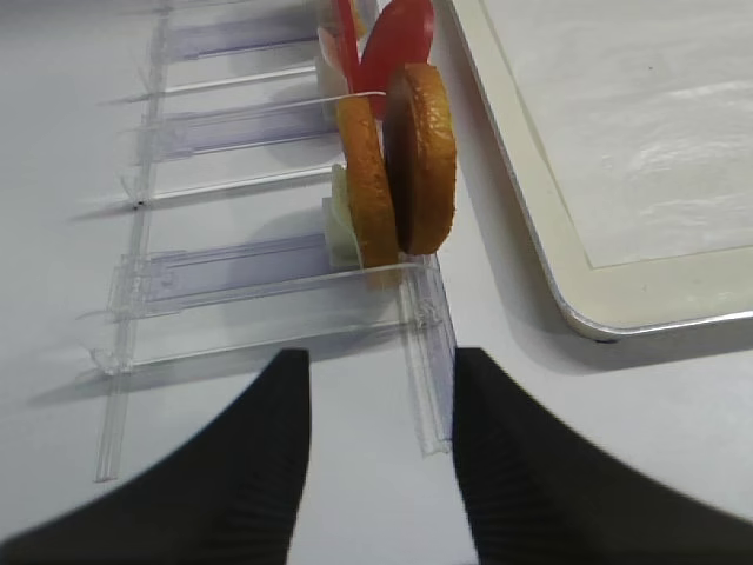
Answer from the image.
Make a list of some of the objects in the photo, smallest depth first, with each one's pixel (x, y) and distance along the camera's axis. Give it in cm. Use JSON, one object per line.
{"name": "orange bread slice", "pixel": [419, 140], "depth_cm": 24.2}
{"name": "orange bread slice", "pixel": [370, 203], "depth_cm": 25.6}
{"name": "white tray", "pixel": [620, 301], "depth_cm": 31.0}
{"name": "red plastic object", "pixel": [347, 39], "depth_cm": 35.5}
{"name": "red plastic object", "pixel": [402, 34], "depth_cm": 36.0}
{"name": "clear acrylic rack", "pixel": [219, 120], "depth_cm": 41.8}

